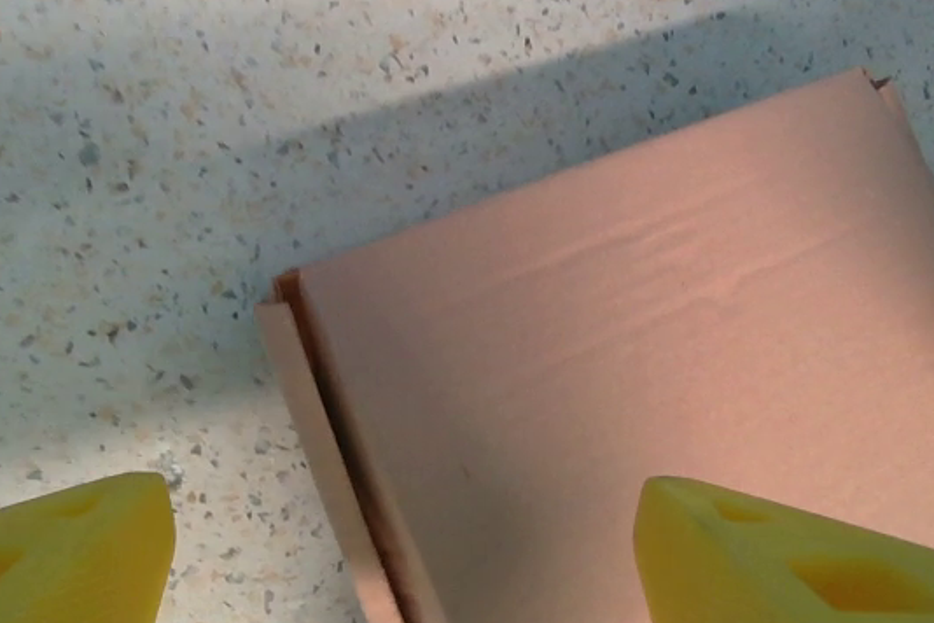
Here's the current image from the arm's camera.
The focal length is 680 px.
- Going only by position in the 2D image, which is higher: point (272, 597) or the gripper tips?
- the gripper tips
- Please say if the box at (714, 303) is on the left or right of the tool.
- right
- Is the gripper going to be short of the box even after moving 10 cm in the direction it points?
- no
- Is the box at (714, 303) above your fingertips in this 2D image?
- yes
